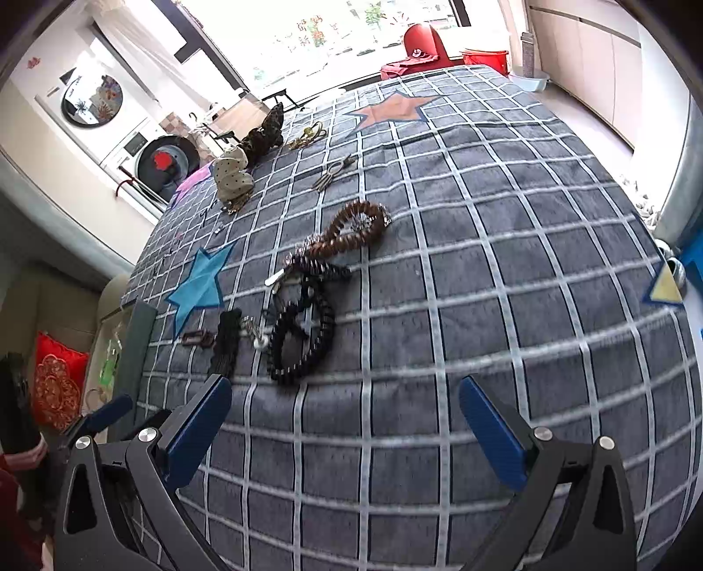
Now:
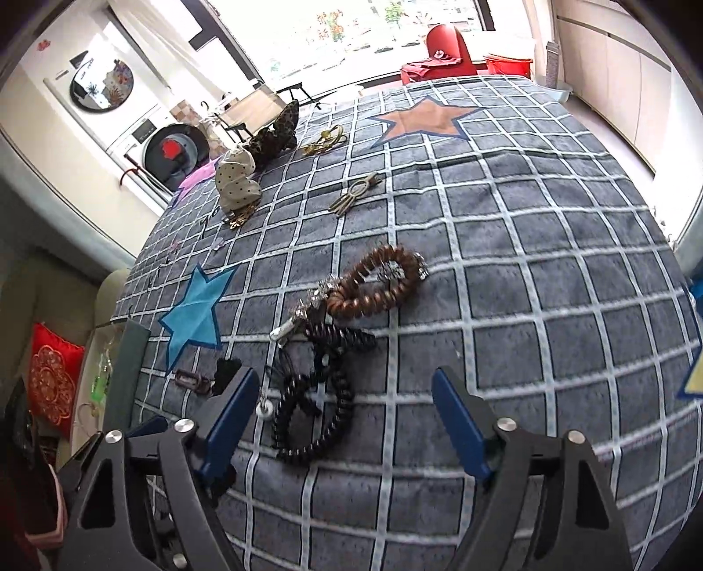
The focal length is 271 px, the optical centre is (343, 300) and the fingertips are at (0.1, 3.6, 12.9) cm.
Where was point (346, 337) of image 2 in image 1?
[327, 272]
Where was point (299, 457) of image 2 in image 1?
[291, 377]
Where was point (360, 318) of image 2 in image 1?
[336, 255]
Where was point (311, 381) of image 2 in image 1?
[298, 306]
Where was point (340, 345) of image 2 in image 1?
[321, 274]
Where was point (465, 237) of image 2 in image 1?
[421, 191]
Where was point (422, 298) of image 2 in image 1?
[386, 238]
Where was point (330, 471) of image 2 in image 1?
[317, 384]
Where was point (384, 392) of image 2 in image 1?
[359, 309]
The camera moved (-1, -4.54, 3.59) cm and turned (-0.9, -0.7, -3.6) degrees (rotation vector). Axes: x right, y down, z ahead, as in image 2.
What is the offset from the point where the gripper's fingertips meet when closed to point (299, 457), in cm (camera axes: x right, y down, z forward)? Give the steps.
Match in image 1: (291, 377)
Lens distortion: too large to triangulate
Depth by eye ≈ 13.2 cm
Right of the camera ≈ -2.5 cm
Down from the camera ≈ 8.9 cm
Offset = (right, down, depth) − fingertips = (-2.5, 8.9, 13.2) − (0.1, 3.6, 12.9) = (-2.6, 5.3, 0.3) cm
Between the fingers? no
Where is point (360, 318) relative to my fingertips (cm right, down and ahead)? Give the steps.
Match in image 1: (336, 255)
Lens distortion: small
Without the rotation = (336, 255) rotated by (0.9, 0.7, 3.6) degrees = (342, 250)
Disparity in y = 250 − 318 = -68 px
Pixels from centre = 250 − 300 = -50 px
Depth = (focal length × move down − pixels from centre × move ahead) / disparity = (271 × (-4.54) − (-50) × 3.59) / (-68) = (-1230.34 − (-179.5)) / (-68) = -1050.84 / (-68) = 15.5 cm
Right of the camera = (x − centre x) × depth / focal length = (360 − 343) × 15.5 / 271 = 1.0 cm
Down from the camera = (y − centre y) × depth / focal length = (318 − 300) × 15.5 / 271 = 1.0 cm
Offset = (right, down, depth) − fingertips = (1.0, 1.0, 15.5) − (0.1, 3.6, 12.9) = (0.9, -2.6, 2.6) cm
Between the fingers? no
